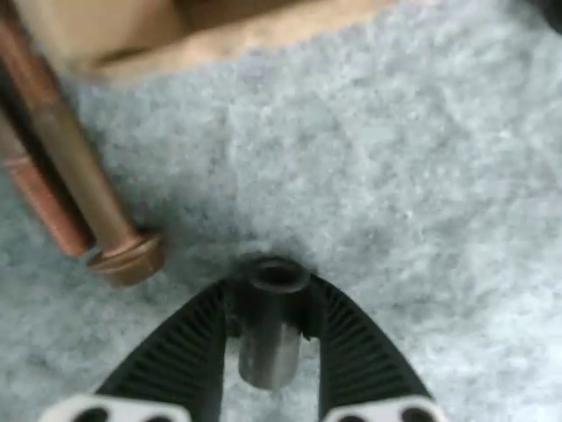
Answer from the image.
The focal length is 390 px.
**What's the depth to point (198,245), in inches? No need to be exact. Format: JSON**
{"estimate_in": 4}

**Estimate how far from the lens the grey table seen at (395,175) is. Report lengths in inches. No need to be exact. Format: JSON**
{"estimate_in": 4}

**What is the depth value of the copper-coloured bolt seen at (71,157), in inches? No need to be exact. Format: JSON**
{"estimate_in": 4}

